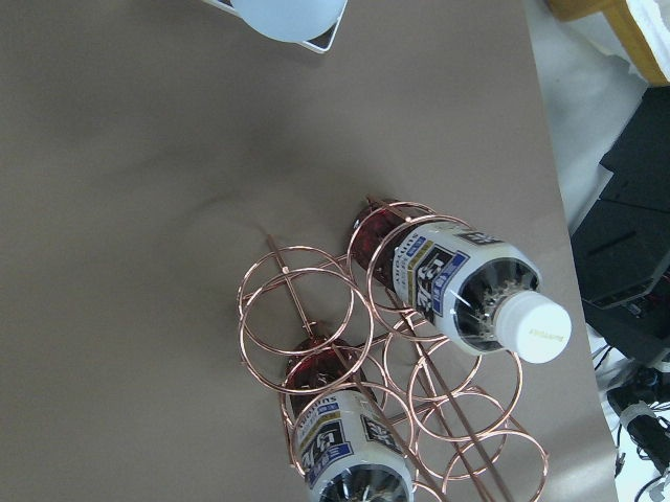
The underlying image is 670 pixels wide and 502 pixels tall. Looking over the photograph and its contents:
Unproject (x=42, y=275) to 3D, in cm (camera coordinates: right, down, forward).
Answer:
(-22.7, 1.7, 37.7)

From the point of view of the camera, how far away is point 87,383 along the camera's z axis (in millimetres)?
403

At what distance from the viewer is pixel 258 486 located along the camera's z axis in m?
0.448

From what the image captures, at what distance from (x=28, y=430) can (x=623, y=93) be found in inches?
25.26

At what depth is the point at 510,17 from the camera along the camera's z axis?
385 millimetres

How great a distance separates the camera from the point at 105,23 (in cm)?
34.1

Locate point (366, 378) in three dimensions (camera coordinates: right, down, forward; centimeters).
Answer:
(2.8, 10.9, 42.9)

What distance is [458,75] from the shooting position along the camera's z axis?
1.273 feet

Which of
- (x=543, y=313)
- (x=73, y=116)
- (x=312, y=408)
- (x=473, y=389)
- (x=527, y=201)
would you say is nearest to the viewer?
(x=543, y=313)

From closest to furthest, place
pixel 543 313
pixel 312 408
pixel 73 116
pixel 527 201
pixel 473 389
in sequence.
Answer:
pixel 543 313 < pixel 312 408 < pixel 73 116 < pixel 527 201 < pixel 473 389

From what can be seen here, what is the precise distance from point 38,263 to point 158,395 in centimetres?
14.4

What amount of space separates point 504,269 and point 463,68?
0.215 m

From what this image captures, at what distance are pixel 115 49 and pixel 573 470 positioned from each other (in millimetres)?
562

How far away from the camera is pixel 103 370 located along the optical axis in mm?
403

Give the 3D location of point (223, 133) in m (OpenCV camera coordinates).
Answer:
(-0.085, -0.092, 0.371)

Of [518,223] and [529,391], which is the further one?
[529,391]

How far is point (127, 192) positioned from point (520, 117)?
1.052 feet

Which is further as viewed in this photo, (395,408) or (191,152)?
(395,408)

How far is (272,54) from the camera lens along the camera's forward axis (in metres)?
0.363

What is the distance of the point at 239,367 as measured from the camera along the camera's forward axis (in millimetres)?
420

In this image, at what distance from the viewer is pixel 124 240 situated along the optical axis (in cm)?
37.9

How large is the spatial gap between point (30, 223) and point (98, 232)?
0.049m

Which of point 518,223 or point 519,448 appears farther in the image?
point 519,448
